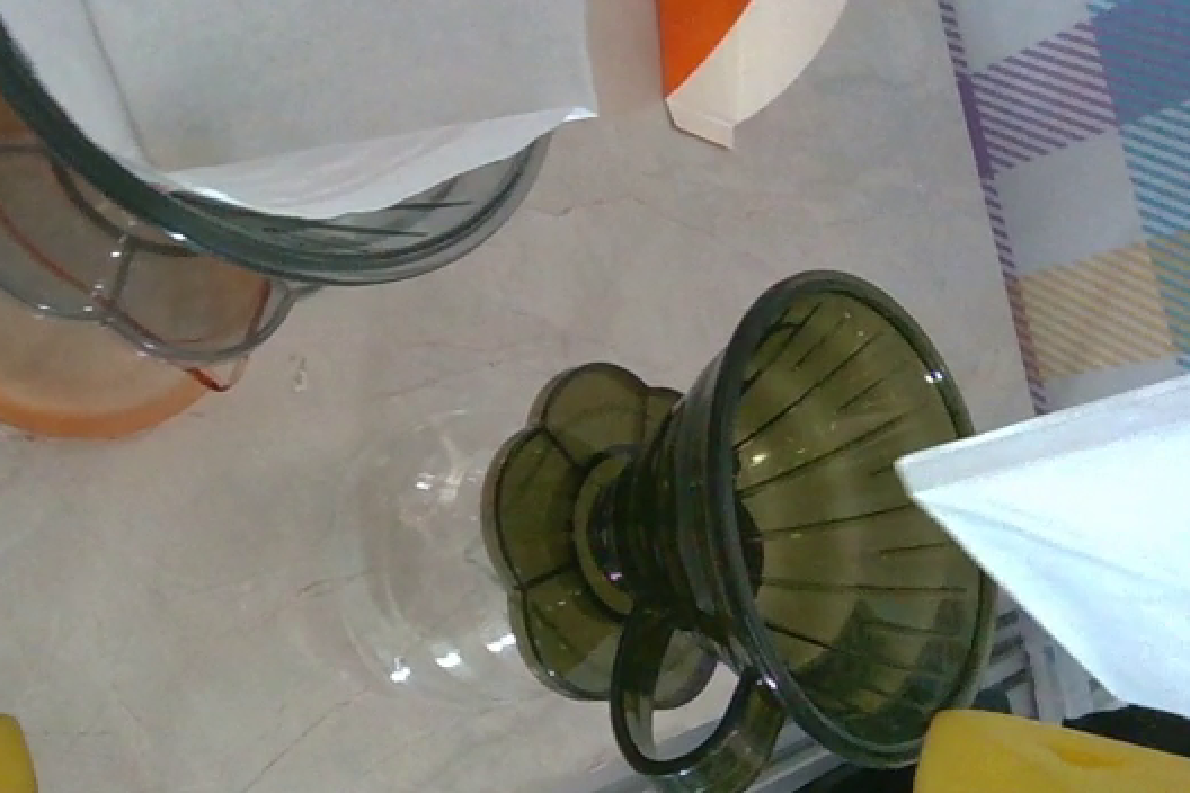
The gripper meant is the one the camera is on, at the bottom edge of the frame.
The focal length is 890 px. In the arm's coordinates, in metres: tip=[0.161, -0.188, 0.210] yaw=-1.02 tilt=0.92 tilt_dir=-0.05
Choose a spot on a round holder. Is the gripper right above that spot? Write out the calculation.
Round holder: at (733, 523)
Going straight down, the gripper lands at: (47, 703)
Gap right in the image ≈ 0.075 m
Gap up in the image ≈ 0.035 m
Image right, in the arm's axes = (cos(yaw), sin(yaw)) = (cos(-1.02), sin(-1.02)) = (0.523, -0.852)
Image up, in the arm's axes = (-sin(yaw), cos(yaw)) = (0.852, 0.523)
Move = gap right * image right + gap up * image up = 0.075 * (0.523, -0.852) + 0.035 * (0.852, 0.523) = (0.069, -0.046) m
Target = tip + move = (0.161, -0.188) + (0.069, -0.046) = (0.230, -0.234) m
Distance to move = sqrt(0.069^2 + (-0.046)^2) = 0.083 m
Lined up (within 0.02 m)? 0.083 >= 0.02, so no
